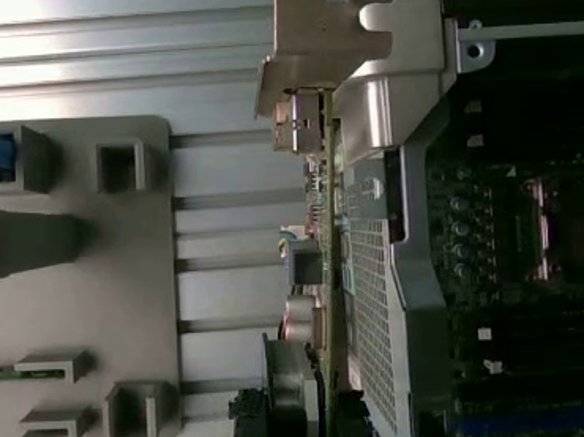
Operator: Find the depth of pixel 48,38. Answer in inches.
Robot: 15.5 in
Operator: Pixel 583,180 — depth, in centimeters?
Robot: 39.2 cm
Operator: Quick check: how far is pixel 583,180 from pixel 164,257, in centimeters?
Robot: 26.6 cm
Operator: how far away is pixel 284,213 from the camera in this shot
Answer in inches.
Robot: 15.8 in
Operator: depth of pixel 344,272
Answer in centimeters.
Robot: 38.0 cm
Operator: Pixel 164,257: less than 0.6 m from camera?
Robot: Yes
